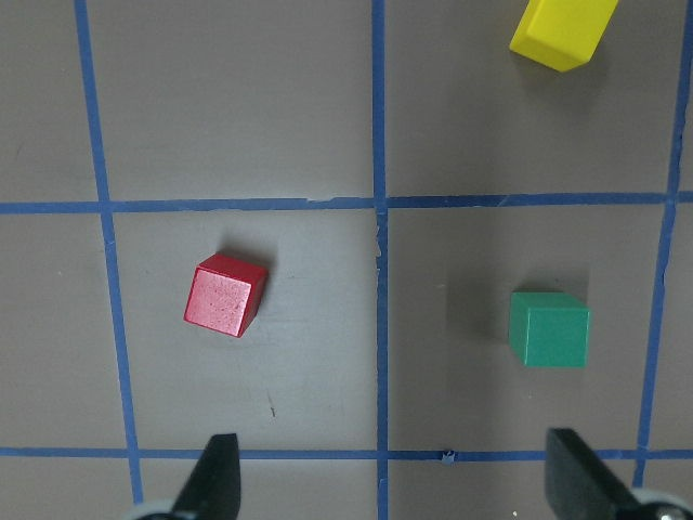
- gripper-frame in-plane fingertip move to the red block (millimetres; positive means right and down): -110, -10
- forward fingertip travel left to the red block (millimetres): 238
